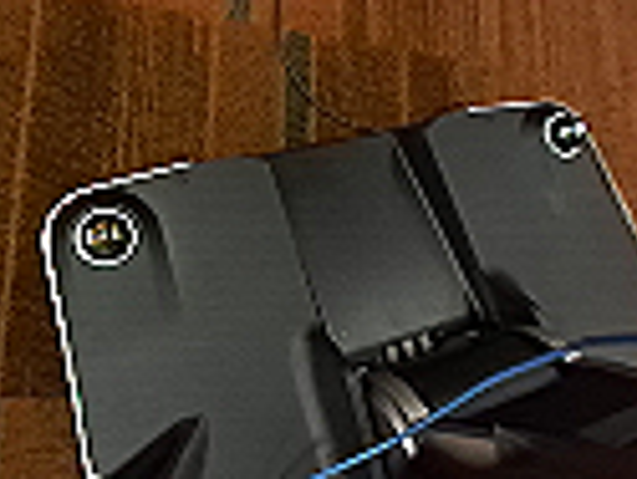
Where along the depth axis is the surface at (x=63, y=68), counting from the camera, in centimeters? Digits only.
65.0
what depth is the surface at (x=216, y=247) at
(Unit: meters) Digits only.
0.432
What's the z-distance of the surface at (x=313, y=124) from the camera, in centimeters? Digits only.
81.5
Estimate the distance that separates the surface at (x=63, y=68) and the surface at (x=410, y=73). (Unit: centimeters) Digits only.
58.0
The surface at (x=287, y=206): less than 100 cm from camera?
yes
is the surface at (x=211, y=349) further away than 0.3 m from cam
yes
